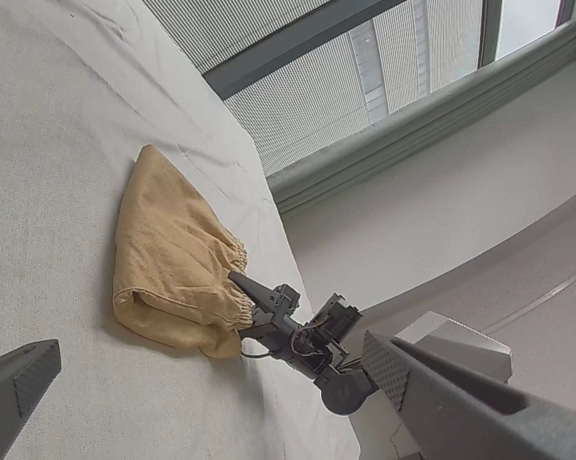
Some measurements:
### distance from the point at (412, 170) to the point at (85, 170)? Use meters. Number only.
2.09

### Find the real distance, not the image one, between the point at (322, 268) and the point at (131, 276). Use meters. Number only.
1.88

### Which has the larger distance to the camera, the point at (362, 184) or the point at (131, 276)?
point at (362, 184)

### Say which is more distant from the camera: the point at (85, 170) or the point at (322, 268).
point at (322, 268)

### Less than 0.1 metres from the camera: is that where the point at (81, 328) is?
no

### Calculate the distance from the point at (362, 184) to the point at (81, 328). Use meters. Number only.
2.06

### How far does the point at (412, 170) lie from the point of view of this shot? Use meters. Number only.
2.09

